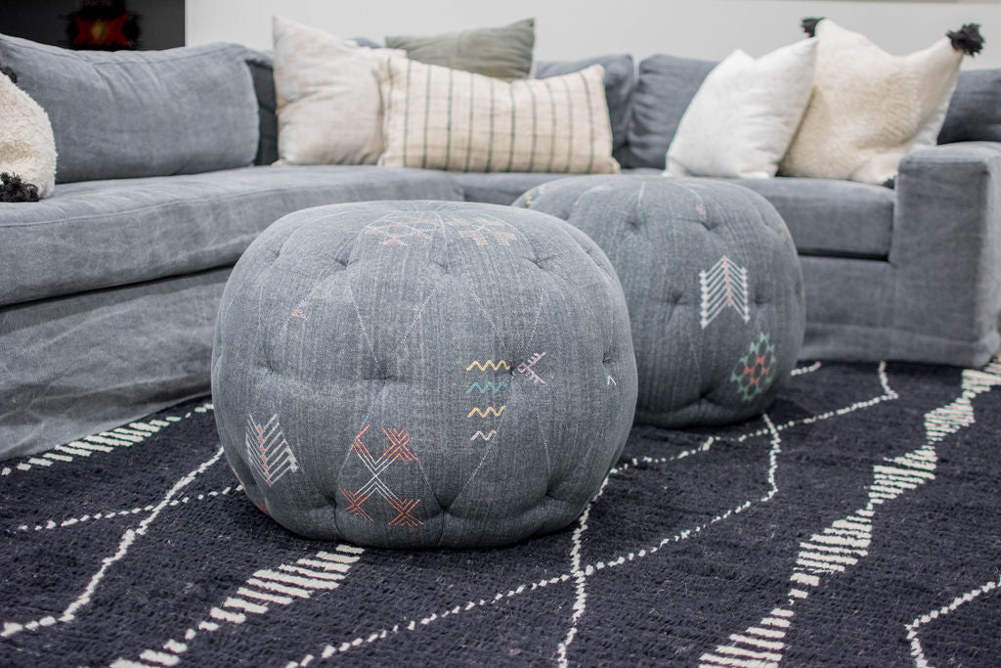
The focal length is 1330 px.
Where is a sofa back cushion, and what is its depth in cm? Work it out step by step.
Location: (264, 105)
Edges: (260, 51), (269, 163)
Apparent size = √((269 - 260)² + (163 - 51)²) = 112 px
Real size ≈ 27.7 cm
Depth = focal length × real size / apparent size = 1330 × 27.7 / 112 = 328.9 cm
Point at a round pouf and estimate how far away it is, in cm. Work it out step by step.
Location: (422, 373)
Edges: (212, 373), (632, 373)
Apparent size = 632 - 212 = 420 px
Real size ≈ 60.7 cm
Depth = focal length × real size / apparent size = 1330 × 60.7 / 420 = 192.2 cm
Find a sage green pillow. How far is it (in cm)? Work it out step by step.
Location: (475, 49)
Edges: (385, 43), (532, 51)
Apparent size = √((532 - 385)² + (51 - 43)²) = 147 px
Real size ≈ 36.7 cm
Depth = focal length × real size / apparent size = 1330 × 36.7 / 147 = 332.0 cm
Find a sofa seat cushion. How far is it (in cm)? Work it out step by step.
Location: (507, 183)
Edges: (461, 187), (658, 171)
Apparent size = √((658 - 461)² + (187 - 171)²) = 198 px
Real size ≈ 45.5 cm
Depth = focal length × real size / apparent size = 1330 × 45.5 / 198 = 305.6 cm
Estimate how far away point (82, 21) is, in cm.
310.9
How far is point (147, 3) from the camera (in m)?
3.325
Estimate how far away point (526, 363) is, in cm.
191.2
